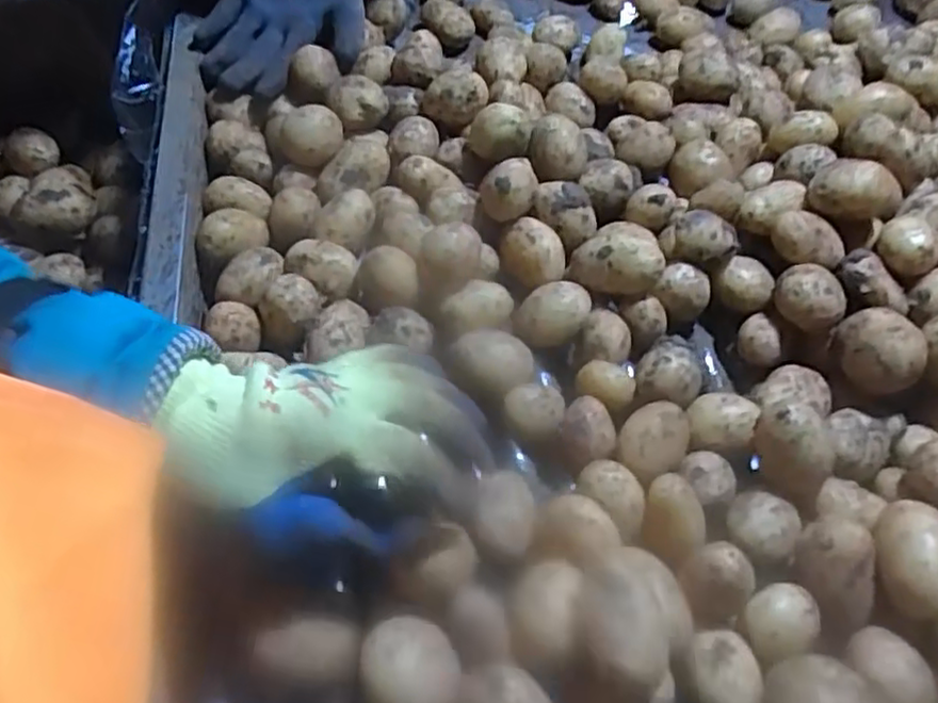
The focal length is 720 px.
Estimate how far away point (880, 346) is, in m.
0.446
